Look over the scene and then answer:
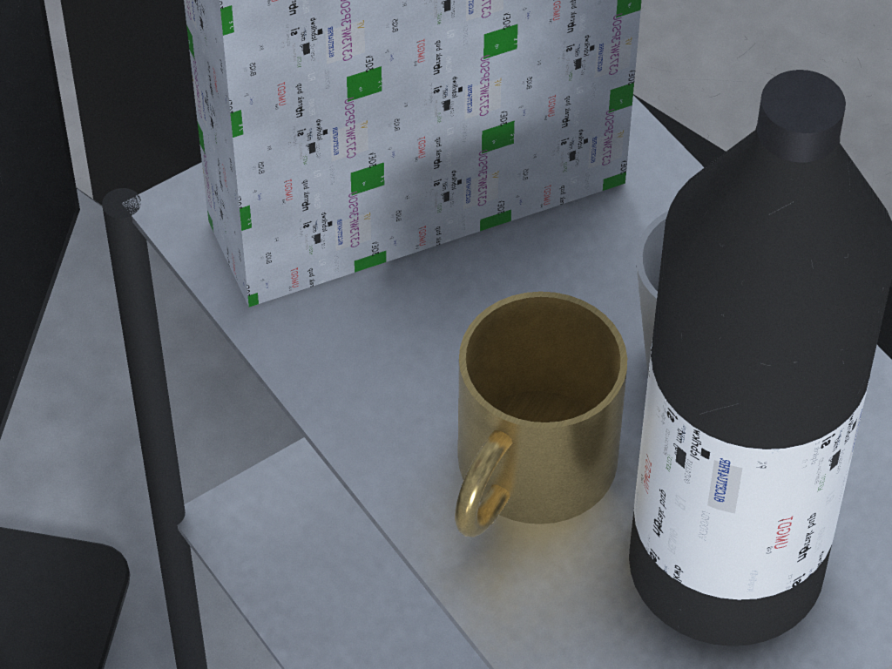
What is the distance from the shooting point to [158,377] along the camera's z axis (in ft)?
4.677

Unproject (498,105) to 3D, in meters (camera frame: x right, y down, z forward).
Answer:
(0.024, -0.106, 1.236)

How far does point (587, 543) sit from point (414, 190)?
19.0 cm

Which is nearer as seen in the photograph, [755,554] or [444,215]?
[755,554]

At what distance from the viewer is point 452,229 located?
1.296 metres

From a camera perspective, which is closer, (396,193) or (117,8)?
(396,193)

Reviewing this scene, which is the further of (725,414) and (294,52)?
(294,52)

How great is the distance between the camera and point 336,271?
1285 millimetres

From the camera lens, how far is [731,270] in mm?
979

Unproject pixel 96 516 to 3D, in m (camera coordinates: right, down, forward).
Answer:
(-0.248, 0.129, 1.889)

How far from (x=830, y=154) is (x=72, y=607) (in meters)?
0.997

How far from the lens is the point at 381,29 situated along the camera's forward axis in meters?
1.162

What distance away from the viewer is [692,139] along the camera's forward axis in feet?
5.238

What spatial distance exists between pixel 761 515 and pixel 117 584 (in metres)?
0.845

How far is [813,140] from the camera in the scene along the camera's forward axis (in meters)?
0.940

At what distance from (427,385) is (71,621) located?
0.649 meters

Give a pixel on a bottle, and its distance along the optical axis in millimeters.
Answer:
(758, 372), 1005 millimeters

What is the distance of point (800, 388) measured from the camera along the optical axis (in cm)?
101.4
